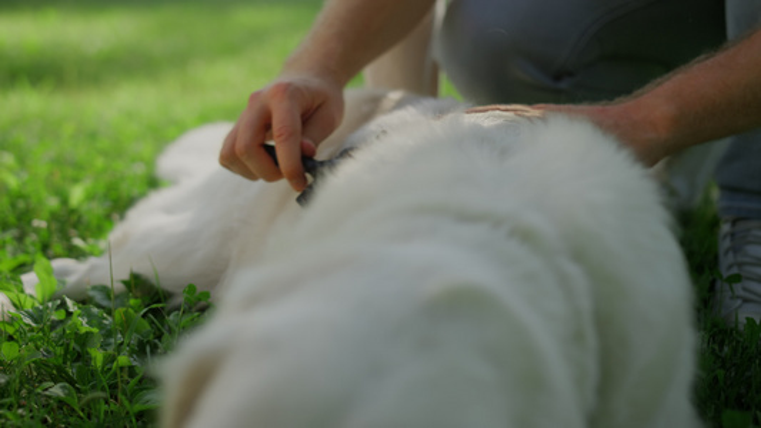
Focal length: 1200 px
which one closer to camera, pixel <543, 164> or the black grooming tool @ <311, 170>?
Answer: pixel <543, 164>
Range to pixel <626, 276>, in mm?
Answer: about 932 mm
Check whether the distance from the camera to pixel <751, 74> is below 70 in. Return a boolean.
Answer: true
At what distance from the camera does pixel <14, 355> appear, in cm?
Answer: about 117 cm
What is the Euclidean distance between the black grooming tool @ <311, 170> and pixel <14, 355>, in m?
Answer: about 0.34 m
